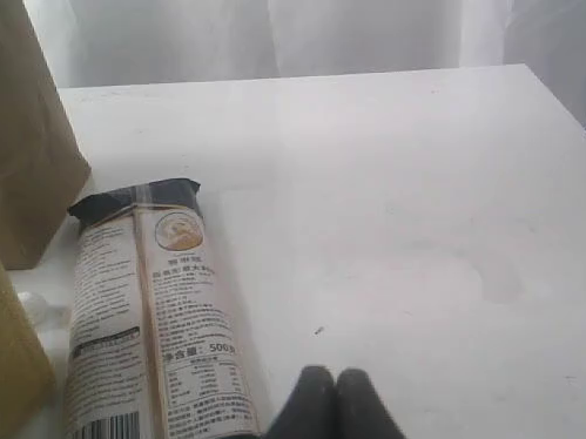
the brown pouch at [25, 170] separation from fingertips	36.5 centimetres
